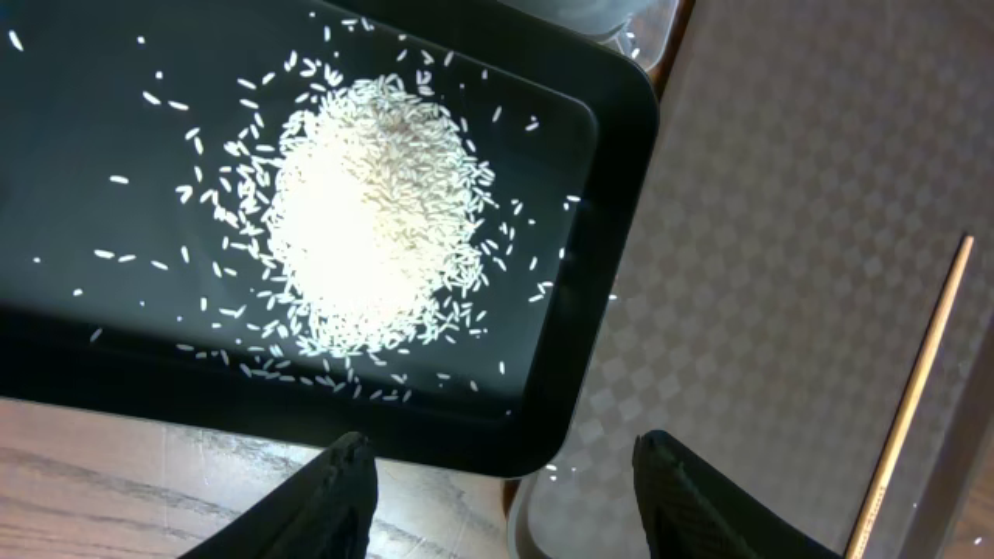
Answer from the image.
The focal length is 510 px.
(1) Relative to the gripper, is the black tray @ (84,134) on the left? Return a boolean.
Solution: true
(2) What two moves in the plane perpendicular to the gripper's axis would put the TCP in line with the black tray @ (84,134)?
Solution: left 0.165m and up 0.037m
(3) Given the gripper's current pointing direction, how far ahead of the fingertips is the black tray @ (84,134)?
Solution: 0.133m
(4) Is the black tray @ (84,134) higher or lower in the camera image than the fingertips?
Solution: higher
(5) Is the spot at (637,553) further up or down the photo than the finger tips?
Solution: down
